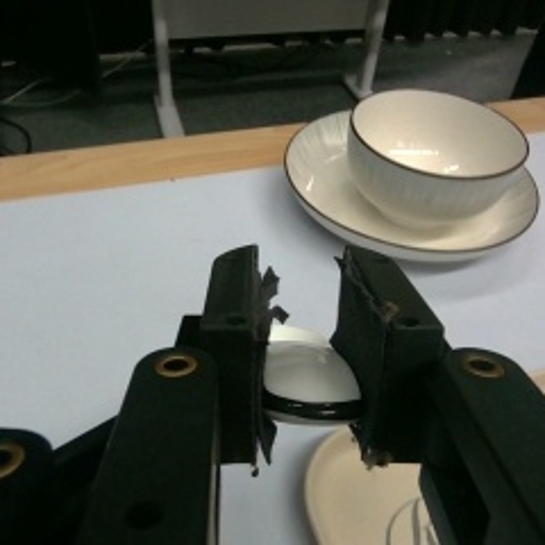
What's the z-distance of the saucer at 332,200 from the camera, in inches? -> The range from the camera to the saucer at 332,200 is 14 in.
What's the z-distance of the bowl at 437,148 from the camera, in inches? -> The range from the camera to the bowl at 437,148 is 14 in.
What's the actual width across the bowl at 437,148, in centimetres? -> The real-world width of the bowl at 437,148 is close to 11 cm.
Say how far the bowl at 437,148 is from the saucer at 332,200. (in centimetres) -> Going straight from the bowl at 437,148 to the saucer at 332,200 covers 9 cm.
